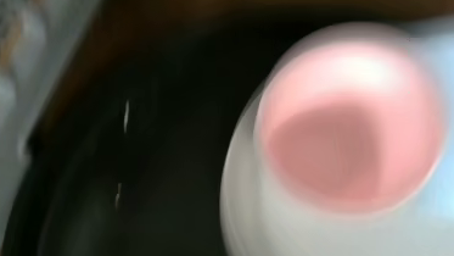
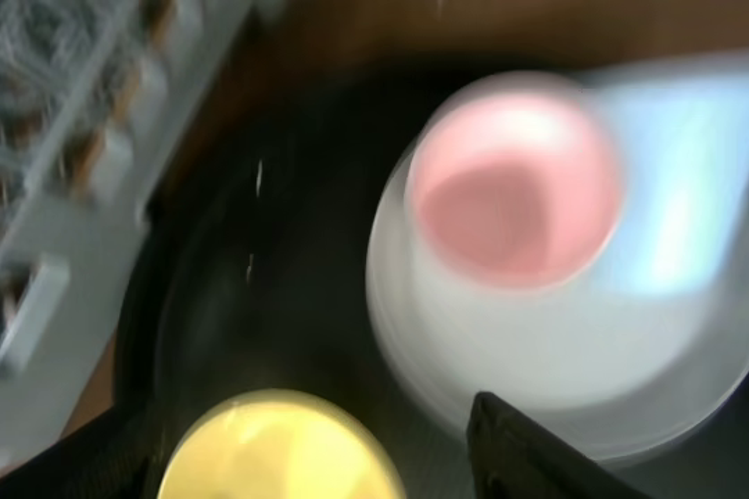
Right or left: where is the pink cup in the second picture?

right

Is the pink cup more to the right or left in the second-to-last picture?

right

